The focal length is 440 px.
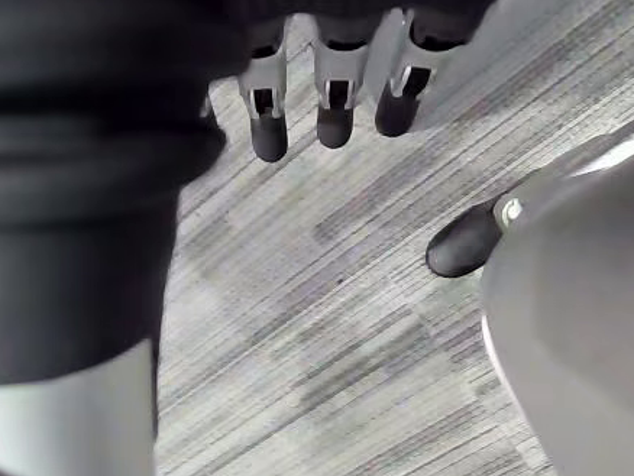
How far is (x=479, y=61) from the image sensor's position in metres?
0.591

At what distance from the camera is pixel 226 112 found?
686 millimetres

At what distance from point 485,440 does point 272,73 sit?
0.639m

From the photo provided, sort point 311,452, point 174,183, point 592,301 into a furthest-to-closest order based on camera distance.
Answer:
1. point 311,452
2. point 592,301
3. point 174,183

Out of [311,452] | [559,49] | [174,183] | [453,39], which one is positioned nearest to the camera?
[174,183]

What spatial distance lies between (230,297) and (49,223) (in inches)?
26.34

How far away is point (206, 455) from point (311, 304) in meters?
0.319

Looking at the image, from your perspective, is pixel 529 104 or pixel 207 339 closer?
pixel 529 104

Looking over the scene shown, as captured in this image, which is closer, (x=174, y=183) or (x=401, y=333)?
(x=174, y=183)

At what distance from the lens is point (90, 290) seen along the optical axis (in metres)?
0.047

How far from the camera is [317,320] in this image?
66.0cm

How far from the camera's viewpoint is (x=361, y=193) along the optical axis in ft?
2.093

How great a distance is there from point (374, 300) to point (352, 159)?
0.206m

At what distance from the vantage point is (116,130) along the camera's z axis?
0.042m

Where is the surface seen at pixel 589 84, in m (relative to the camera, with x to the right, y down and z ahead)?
(0.333, -0.189, 0.563)

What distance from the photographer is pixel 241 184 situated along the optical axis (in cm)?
68.3

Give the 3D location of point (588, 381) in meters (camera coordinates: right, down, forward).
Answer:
(0.090, 0.048, 0.153)

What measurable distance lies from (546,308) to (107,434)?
0.151 metres

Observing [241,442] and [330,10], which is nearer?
[330,10]

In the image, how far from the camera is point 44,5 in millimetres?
36

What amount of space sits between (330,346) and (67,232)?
635 mm

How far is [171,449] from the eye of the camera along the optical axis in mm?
732

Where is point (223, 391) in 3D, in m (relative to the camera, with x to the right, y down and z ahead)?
(-0.153, 0.250, 0.703)
